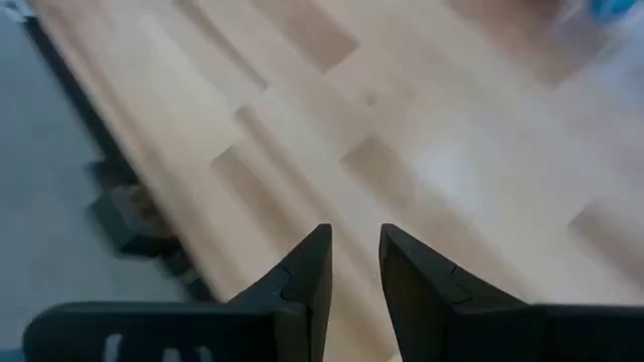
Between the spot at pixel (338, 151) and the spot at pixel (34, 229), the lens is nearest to the spot at pixel (338, 151).
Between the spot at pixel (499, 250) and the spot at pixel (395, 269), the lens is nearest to the spot at pixel (395, 269).
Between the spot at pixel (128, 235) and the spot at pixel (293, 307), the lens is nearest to the spot at pixel (293, 307).
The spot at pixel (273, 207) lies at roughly 26.7cm from the camera.
